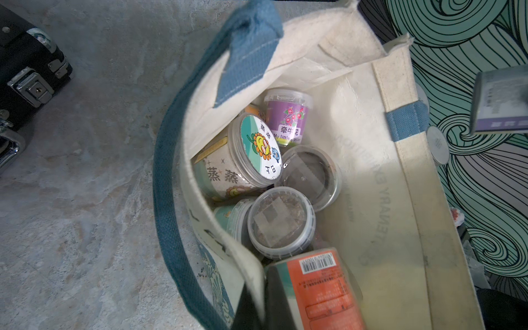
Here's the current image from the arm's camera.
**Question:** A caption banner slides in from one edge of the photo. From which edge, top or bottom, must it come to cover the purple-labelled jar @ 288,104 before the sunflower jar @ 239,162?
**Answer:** top

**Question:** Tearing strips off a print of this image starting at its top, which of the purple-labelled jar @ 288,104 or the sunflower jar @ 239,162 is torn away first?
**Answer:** the purple-labelled jar

